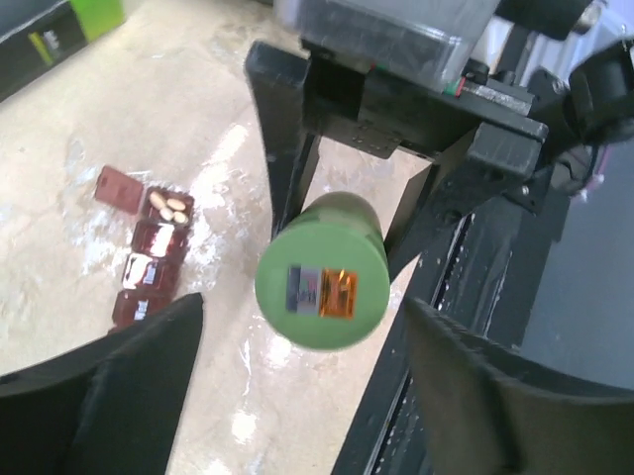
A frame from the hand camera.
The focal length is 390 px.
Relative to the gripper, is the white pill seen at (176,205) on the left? Yes
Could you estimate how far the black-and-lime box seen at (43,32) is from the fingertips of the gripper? Roughly 30.6 cm
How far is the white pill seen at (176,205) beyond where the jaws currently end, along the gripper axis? Roughly 15.5 cm
